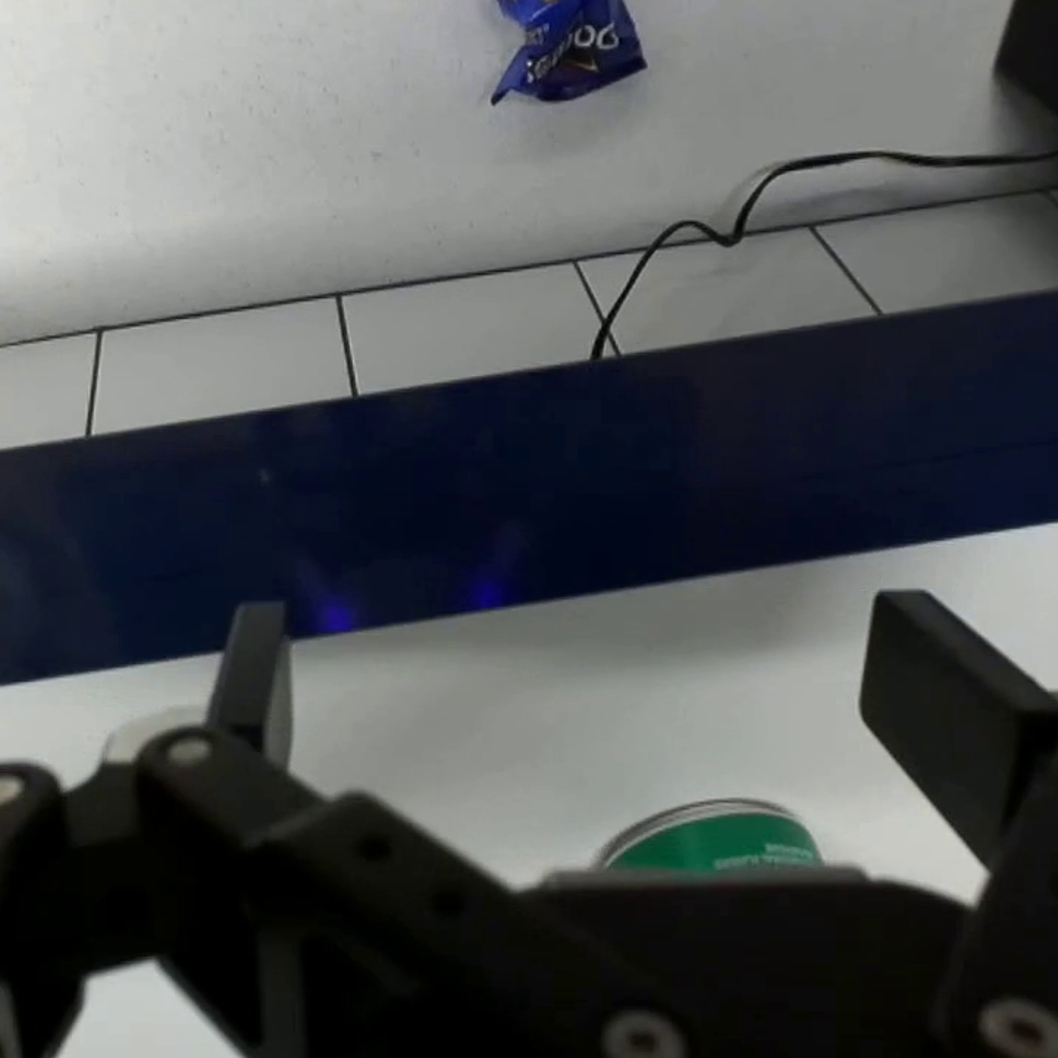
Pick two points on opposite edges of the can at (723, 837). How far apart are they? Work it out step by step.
Actual size: about 4.9 cm
Endpoints: (606, 843), (810, 833)
Apparent size = sqrt((810 - 606)^2 + (843 - 833)^2) = 204 px
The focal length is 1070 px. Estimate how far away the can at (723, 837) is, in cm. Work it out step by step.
Depth = focal length * actual size / apparent size = 1070 * 4.9 / 204 = 25.7 cm
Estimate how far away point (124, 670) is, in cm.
20.7
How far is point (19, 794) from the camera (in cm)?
10.5
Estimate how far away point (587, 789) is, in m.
0.252
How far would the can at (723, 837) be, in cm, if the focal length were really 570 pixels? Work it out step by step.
Depth = focal length * actual size / apparent size = 570 * 4.9 / 204 = 13.7 cm
